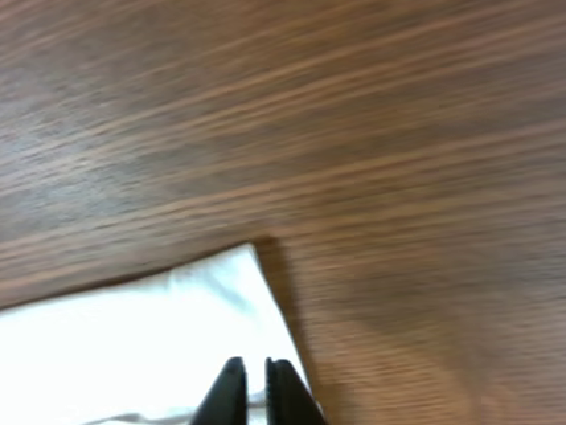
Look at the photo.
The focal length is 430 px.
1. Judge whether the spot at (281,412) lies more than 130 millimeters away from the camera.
no
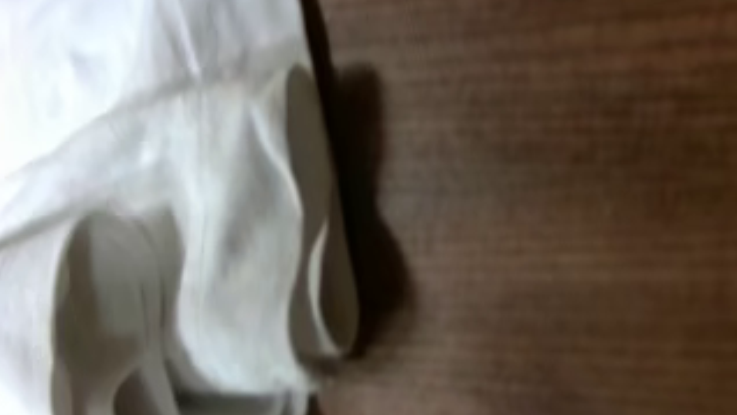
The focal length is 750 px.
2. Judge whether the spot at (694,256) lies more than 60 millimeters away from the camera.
yes
